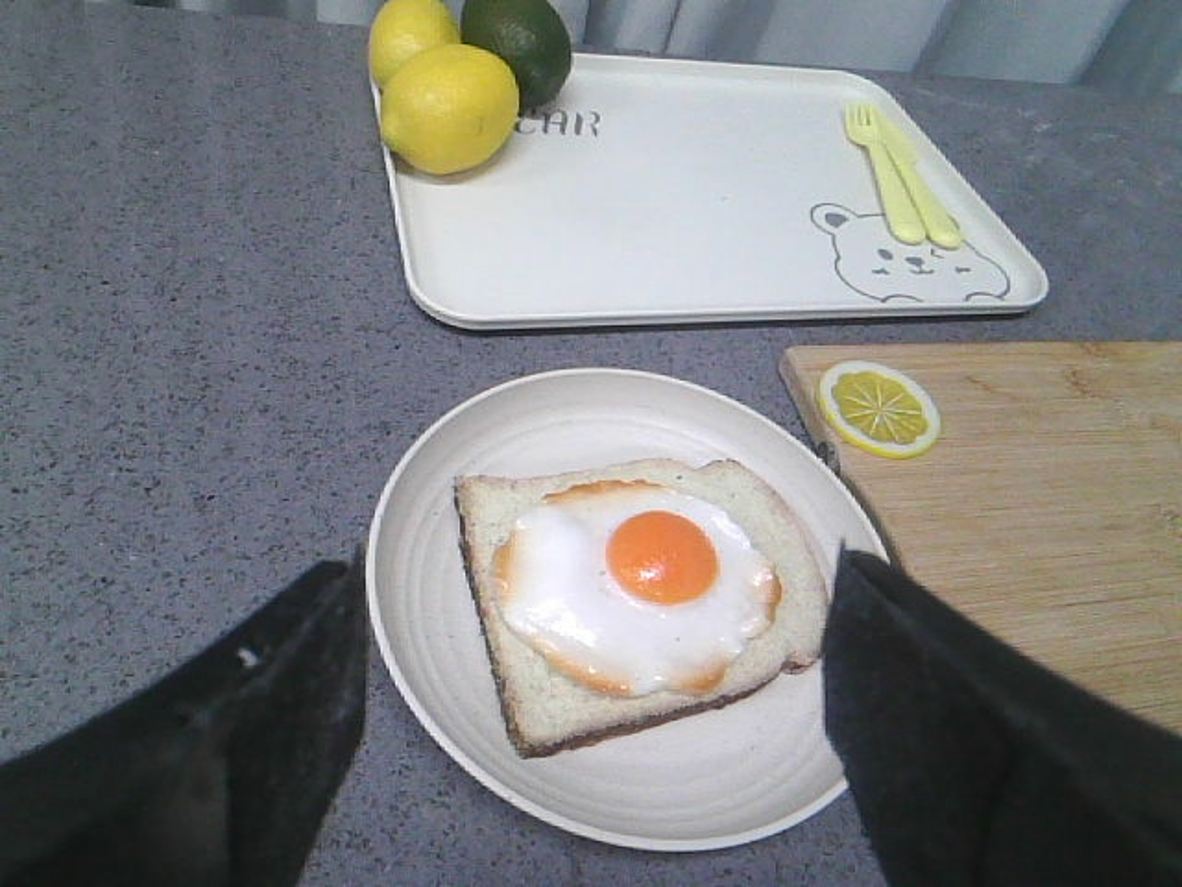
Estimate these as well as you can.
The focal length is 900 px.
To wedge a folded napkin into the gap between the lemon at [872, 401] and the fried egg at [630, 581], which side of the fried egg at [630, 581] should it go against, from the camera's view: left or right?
right
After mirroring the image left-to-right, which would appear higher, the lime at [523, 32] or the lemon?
the lime
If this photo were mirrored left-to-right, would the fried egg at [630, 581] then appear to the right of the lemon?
yes
